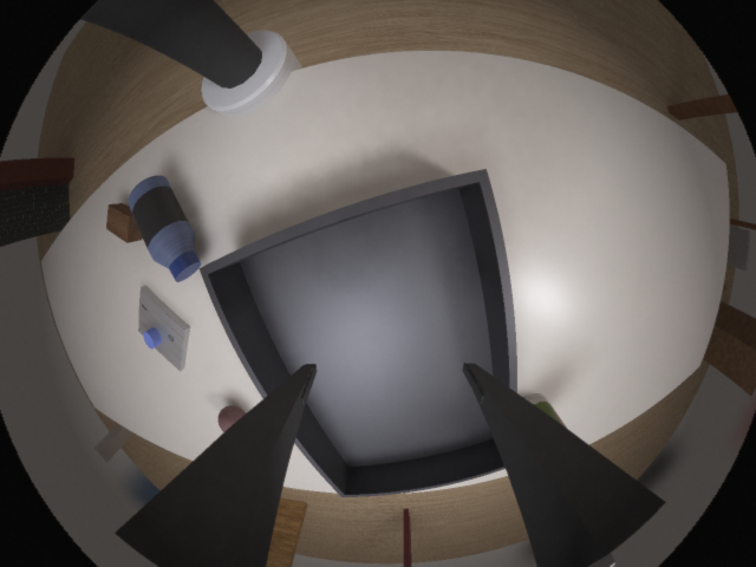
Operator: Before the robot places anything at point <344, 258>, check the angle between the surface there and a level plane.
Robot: 0°.
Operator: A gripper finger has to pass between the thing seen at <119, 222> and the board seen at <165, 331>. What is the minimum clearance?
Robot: 5.6 cm.
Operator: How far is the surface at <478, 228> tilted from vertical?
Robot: 0°.
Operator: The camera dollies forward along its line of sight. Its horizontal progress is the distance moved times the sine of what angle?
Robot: 16°.
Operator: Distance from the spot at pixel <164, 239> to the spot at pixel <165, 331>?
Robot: 13.7 cm.
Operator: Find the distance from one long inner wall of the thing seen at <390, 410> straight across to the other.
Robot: 18.8 cm.
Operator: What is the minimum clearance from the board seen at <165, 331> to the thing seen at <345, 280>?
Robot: 10.3 cm.
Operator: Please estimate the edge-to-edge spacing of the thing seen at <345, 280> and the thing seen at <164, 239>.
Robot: 3.0 cm.
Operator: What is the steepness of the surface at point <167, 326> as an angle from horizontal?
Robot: 0°.
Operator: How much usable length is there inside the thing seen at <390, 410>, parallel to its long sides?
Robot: 27.8 cm.
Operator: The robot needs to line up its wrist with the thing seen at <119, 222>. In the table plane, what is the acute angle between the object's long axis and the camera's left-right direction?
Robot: 21°.
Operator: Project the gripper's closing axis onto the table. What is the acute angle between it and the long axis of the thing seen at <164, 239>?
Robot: 55°.
